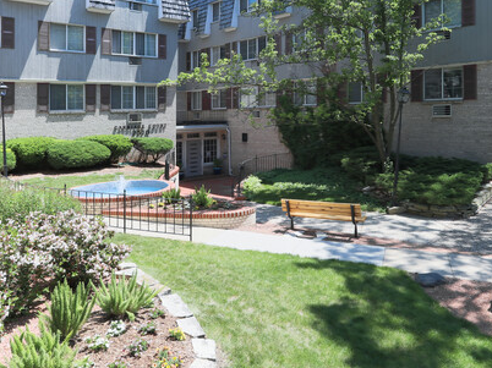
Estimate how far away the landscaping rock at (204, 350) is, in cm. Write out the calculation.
Opposite edges: (192, 349), (216, 349)
Real size ≈ 27.0 cm
Size in the image = 216 - 192 = 24 px
Focal length ≈ 400 px
Depth = focal length × real size / size in the image = 400 × 27.0 / 24 = 450.0 cm
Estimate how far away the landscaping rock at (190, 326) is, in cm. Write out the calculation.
Opposite edges: (176, 320), (204, 335)
Real size ≈ 39.3 cm
Size in the image = √((204 - 176)² + (335 - 320)²) = 32 px
Depth = focal length × real size / size in the image = 400 × 39.3 / 32 = 491.2 cm
